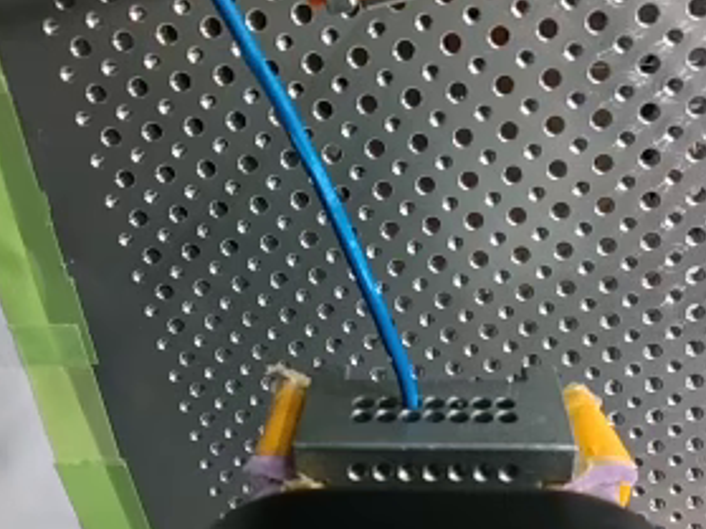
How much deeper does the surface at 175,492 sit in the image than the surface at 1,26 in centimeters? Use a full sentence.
Along the optical axis, the surface at 175,492 is offset behind the surface at 1,26 by 10.5 cm.

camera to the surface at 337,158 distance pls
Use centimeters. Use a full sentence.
Looking through the camera, the surface at 337,158 is about 35.6 cm away.

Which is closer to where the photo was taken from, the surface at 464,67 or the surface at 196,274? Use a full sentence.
Looking at the surface at 464,67 and the surface at 196,274, what sits nearer the lens is the surface at 464,67.

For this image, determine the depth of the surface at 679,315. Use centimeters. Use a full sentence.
The surface at 679,315 has a depth from the camera of 35.6 cm.

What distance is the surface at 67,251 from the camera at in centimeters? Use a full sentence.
Looking through the camera, the surface at 67,251 is about 39.6 cm away.

